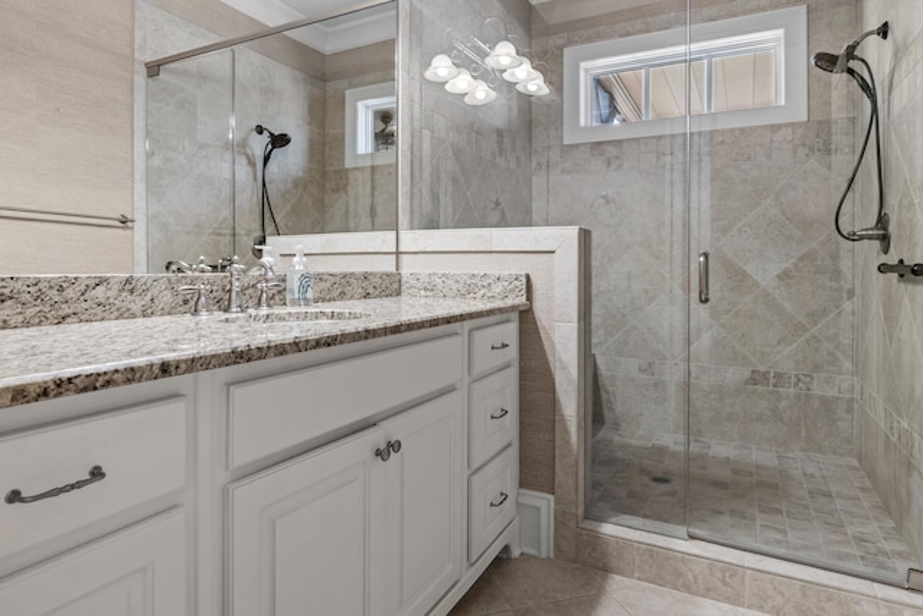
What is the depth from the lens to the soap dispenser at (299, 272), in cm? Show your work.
Opposite edges: (300, 244), (300, 306)
True span across the line of sight ≈ 19.1 cm
Span in the image = 306 - 244 = 62 px
Focal length ≈ 570 px
Distance = focal length · true span / span in the image = 570 · 19.1 / 62 = 175.6 cm
